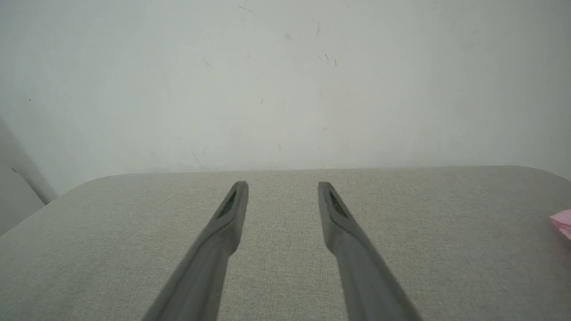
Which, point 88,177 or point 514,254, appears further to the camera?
point 88,177

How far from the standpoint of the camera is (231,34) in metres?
0.476

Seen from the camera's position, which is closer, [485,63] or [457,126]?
[485,63]

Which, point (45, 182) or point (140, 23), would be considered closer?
point (140, 23)

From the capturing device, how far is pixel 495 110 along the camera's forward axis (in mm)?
465

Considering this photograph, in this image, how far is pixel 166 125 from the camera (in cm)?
62.2

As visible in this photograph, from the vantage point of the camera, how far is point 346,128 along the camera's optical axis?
54.2 cm

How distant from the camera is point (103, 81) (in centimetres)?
58.4

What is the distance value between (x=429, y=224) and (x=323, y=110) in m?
0.334

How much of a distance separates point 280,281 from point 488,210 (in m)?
0.298

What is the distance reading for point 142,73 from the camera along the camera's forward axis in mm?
554

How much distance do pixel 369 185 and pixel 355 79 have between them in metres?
0.246

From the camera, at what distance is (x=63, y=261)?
29.1 centimetres

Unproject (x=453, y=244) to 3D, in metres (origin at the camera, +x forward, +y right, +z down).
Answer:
(0.248, 0.197, 0.098)

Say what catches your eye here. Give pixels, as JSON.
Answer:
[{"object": "garment", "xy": [563, 223]}]

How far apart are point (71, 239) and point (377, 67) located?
63.5 cm

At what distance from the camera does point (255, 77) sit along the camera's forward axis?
514 millimetres

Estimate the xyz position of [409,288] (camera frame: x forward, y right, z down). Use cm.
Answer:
(20.9, 12.3, 12.6)
